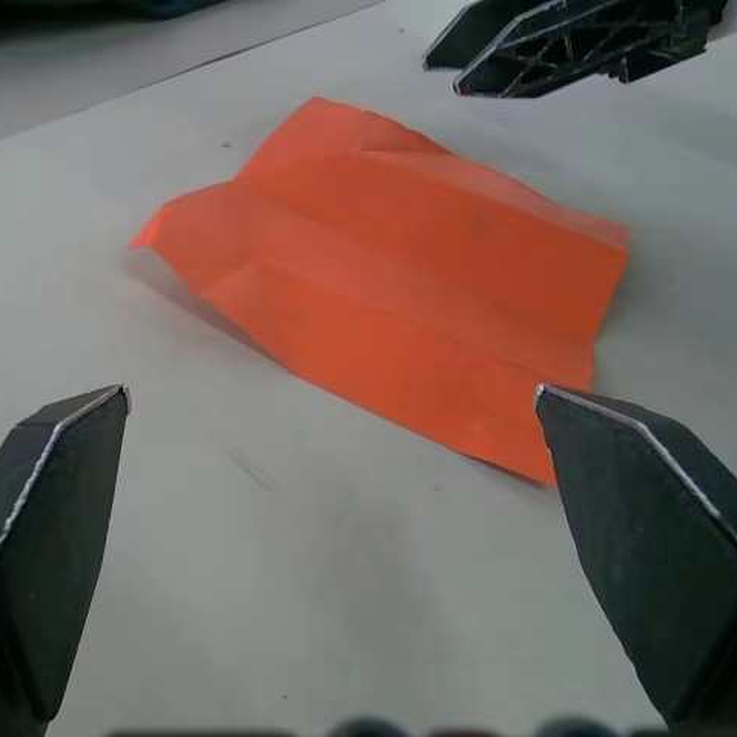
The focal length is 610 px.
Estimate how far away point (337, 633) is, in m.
0.135
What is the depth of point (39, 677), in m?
0.065
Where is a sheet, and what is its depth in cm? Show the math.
Location: (393, 300)
Edges: (208, 186), (592, 363)
Apparent size = √((592 - 208)² + (363 - 186)²) = 423 px
Physical size ≈ 15.0 cm
Depth = focal length · physical size / apparent size = 610 · 15.0 / 423 = 21.6 cm
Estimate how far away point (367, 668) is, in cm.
13.0
